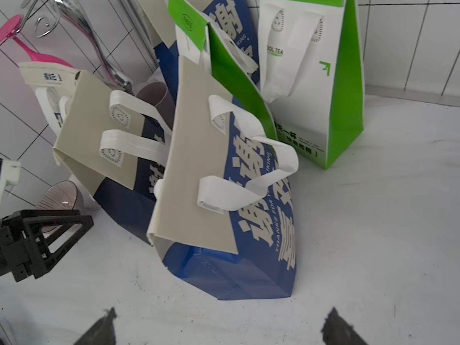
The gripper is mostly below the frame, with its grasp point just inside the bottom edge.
The sideways correction needed to align the end effector with the bag at (312, 85) is 12 centimetres right.
The image puts the handle at (222, 195) at a depth of 24 centimetres.
Measured along the approach axis, the fingertips are short of the bag at (312, 85) by 30 centimetres.
